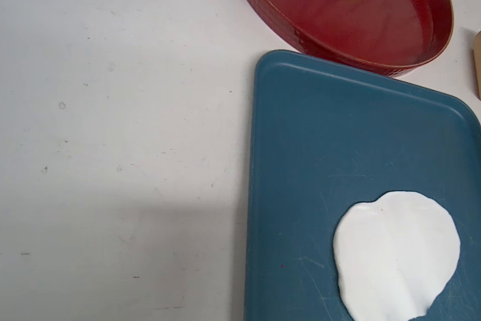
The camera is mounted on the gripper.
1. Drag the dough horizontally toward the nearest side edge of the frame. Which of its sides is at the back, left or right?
left
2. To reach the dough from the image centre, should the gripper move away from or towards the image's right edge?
towards
